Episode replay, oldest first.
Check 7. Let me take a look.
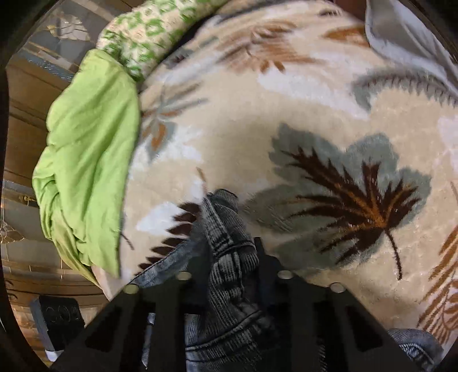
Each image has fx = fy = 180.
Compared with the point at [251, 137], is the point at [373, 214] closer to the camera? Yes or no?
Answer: Yes
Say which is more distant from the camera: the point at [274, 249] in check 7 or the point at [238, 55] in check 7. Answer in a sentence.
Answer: Of the point at [274, 249] in check 7 and the point at [238, 55] in check 7, the one farther from the camera is the point at [238, 55] in check 7.
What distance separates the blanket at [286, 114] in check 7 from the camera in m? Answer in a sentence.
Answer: The distance between the lens and the blanket at [286, 114] in check 7 is 0.148 m.
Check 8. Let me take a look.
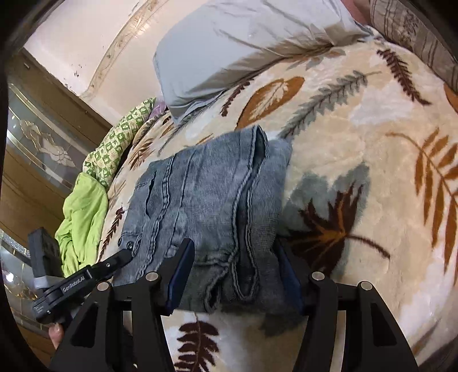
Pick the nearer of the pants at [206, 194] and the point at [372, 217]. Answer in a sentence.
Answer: When the pants at [206, 194] and the point at [372, 217] are compared by distance to the camera, the closer is the point at [372, 217].
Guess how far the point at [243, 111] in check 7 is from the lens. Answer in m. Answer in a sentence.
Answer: From the look of it, the point at [243, 111] in check 7 is 0.168 m from the camera.
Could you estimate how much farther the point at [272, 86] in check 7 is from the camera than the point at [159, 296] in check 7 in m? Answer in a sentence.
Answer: With the point at [159, 296] in check 7 set to zero depth, the point at [272, 86] in check 7 sits at 0.096 m.
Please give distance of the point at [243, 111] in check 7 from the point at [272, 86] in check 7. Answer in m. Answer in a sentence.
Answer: The point at [272, 86] in check 7 lies at a distance from the point at [243, 111] in check 7 of about 0.045 m.
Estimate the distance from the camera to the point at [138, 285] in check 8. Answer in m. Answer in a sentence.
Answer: From where the picture was taken, the point at [138, 285] in check 8 is about 0.066 m away.
